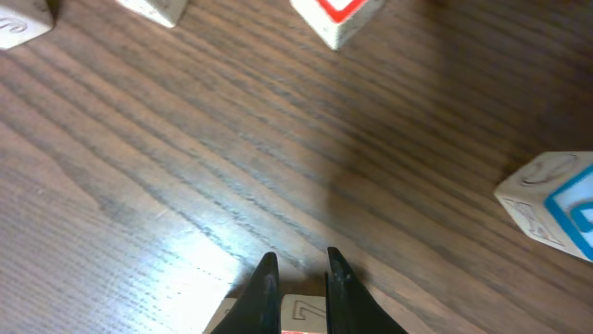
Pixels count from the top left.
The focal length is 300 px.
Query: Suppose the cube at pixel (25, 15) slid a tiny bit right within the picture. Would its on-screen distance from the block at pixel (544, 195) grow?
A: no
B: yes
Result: A: no
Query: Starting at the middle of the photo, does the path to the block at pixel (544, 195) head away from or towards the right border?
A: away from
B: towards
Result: B: towards
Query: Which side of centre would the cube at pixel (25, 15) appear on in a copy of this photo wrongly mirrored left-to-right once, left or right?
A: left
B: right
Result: B: right
